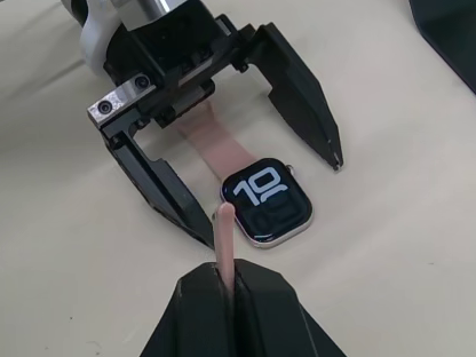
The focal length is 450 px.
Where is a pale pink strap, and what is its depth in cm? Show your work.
Pixel: (227, 157)
Endpoints: (200, 154), (228, 131)
Apparent size = √((228 - 200)² + (154 - 131)²) = 36 px
Physical size ≈ 1.9 cm
Distance from the camera = focal length × physical size / apparent size = 450 × 1.9 / 36 = 23.8 cm
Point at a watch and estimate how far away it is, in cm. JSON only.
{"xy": [264, 193], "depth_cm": 20.3}
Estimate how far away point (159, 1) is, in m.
0.135
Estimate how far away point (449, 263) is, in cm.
17.9
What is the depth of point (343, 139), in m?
0.220
